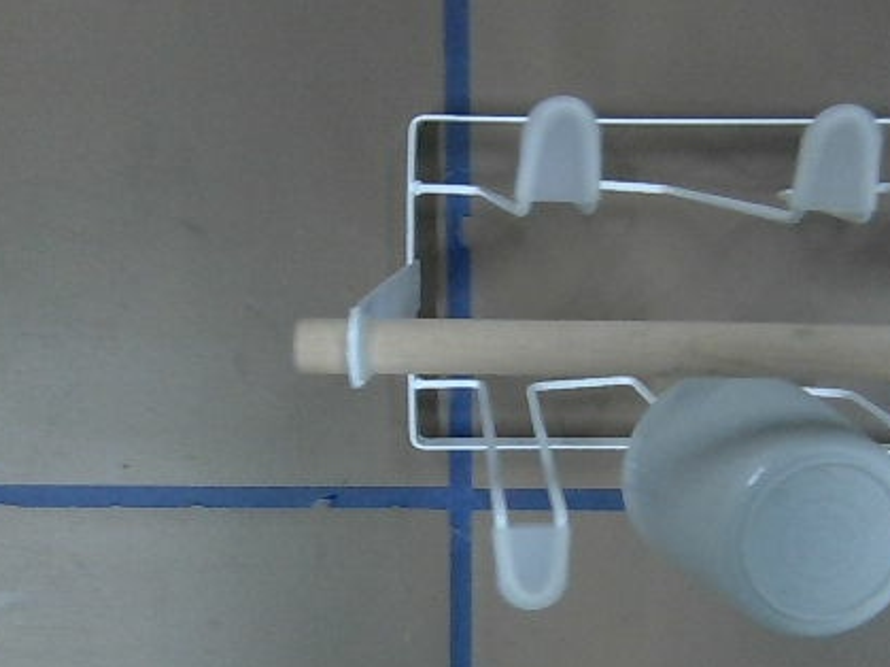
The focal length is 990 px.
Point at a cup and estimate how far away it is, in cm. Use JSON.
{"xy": [750, 485], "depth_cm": 26.2}
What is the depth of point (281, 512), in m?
0.434
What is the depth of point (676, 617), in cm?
43.9
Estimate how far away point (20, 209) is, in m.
0.406
